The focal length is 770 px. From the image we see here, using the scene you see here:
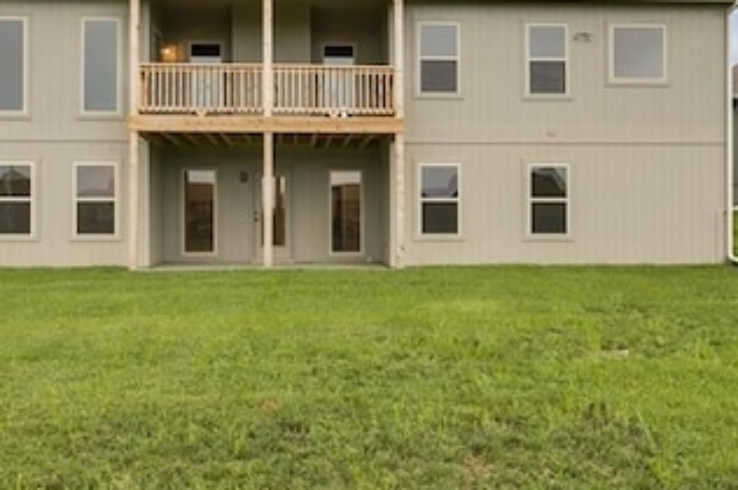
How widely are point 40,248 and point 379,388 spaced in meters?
9.76

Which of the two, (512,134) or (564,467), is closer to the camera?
(564,467)

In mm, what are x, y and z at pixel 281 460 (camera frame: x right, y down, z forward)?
(-458, 1114, 3997)

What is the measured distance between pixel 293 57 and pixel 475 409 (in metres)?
11.1

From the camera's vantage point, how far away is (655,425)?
182 inches

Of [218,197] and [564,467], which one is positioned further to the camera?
[218,197]

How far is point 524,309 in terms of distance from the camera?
876 cm

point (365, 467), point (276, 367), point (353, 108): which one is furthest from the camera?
point (353, 108)

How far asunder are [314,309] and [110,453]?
4760 millimetres

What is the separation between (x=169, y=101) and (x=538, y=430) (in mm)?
10209

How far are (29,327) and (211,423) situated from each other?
12.6ft

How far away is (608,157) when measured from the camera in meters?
14.0

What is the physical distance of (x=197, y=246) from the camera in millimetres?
14899

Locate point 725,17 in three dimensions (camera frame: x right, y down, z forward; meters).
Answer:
(6.39, -4.11, 14.05)

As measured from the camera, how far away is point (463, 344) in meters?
6.88

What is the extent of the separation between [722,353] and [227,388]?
13.7 feet

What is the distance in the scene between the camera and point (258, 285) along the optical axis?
10.7 metres

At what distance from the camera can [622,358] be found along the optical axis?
6438 millimetres

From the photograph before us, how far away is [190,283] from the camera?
10.9 metres

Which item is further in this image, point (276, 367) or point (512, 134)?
point (512, 134)

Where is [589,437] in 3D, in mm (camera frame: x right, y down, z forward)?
(1223, 1071, 4398)

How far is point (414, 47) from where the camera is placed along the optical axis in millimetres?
13695

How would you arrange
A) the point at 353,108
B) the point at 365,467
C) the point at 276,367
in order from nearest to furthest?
the point at 365,467 < the point at 276,367 < the point at 353,108
